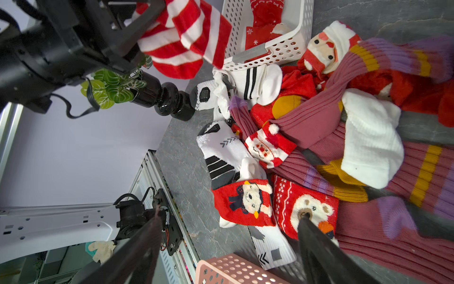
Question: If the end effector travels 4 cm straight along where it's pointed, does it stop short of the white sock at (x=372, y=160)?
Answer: Yes.

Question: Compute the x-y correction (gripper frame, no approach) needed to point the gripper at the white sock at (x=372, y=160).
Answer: Right 17.7 cm; down 2.3 cm.

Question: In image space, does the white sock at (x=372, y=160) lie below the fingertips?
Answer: No.

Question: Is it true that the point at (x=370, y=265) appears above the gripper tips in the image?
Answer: No.

